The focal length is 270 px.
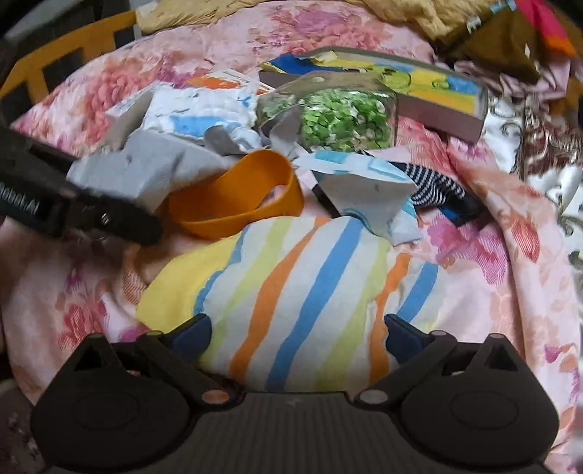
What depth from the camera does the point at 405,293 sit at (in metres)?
0.132

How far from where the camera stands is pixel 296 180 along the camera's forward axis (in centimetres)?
17.9

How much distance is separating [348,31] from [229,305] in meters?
0.706

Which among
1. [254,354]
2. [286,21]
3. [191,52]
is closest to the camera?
[254,354]

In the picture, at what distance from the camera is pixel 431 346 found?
7.7 cm

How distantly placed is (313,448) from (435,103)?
334 mm

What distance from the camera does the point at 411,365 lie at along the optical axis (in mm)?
66

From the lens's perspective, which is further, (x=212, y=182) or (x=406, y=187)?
(x=212, y=182)

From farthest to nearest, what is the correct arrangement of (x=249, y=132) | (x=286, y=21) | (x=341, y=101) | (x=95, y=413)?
1. (x=286, y=21)
2. (x=341, y=101)
3. (x=249, y=132)
4. (x=95, y=413)

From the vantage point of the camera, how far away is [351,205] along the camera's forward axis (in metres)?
0.161

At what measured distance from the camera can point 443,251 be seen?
7.51 inches

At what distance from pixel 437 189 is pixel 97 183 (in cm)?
24.2

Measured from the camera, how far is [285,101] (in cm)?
27.3

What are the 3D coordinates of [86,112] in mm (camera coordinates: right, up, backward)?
(-317, 213, -276)

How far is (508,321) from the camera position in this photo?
13.2cm

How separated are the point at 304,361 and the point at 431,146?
0.263 metres

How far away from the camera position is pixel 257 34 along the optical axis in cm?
51.5

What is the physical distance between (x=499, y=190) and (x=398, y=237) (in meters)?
0.111

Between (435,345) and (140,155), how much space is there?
18.0 cm

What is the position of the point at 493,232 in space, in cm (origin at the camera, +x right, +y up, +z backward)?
(14.5, 1.5, -16.0)

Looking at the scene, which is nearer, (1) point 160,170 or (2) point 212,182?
(1) point 160,170

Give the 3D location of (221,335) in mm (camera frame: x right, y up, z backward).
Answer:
(-33, -37, -113)

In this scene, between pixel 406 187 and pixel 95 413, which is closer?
pixel 95 413
